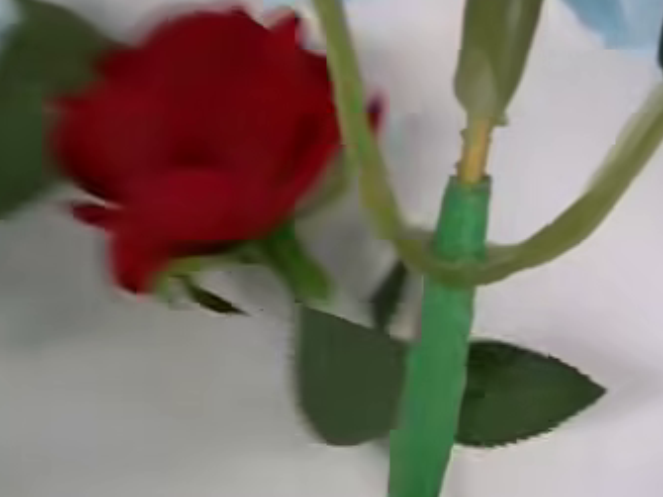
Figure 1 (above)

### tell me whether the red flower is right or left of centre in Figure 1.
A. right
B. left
B.

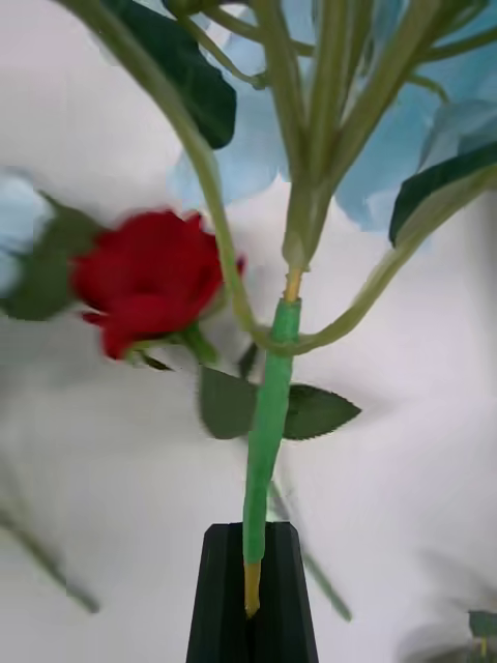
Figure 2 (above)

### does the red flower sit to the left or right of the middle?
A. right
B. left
B.

